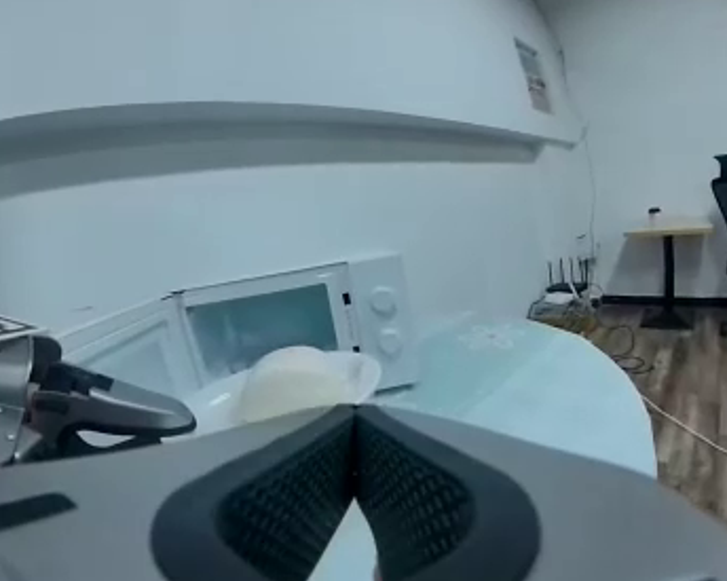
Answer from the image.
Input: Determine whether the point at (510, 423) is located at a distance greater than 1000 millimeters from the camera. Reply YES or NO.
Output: NO
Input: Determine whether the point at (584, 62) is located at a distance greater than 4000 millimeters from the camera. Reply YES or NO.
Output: NO
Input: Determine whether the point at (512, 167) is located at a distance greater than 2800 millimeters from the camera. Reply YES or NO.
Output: NO
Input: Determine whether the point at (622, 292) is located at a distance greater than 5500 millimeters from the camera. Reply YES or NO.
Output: NO
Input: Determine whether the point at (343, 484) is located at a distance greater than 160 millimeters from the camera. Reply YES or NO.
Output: NO
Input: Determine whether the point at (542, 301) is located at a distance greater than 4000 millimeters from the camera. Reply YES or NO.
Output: NO
